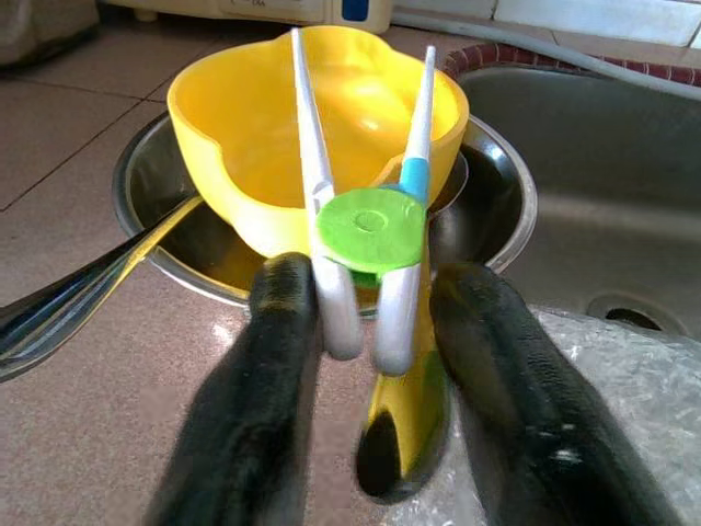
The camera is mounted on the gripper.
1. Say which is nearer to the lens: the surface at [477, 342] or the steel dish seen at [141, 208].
the surface at [477, 342]
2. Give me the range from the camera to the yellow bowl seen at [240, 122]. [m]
0.19 meters
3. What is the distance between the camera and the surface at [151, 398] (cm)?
13 centimeters
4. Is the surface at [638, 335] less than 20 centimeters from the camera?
yes
